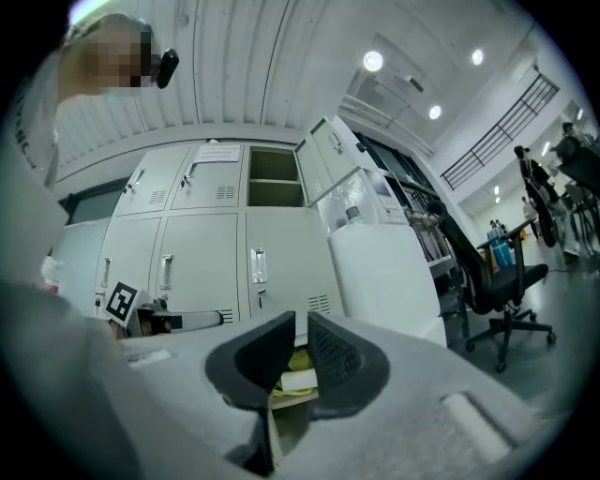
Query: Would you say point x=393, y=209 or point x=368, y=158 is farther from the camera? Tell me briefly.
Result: Point x=368, y=158, I'd say.
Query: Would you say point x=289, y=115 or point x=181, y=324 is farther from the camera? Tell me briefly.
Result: Point x=289, y=115, I'd say.
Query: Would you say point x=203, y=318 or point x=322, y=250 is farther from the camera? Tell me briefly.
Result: Point x=322, y=250, I'd say.
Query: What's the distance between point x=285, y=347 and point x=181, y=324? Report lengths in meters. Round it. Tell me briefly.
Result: Approximately 0.18 m.
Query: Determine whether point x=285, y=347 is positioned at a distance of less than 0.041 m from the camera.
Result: no
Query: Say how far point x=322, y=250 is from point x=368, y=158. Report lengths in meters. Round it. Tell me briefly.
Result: About 2.30 m.
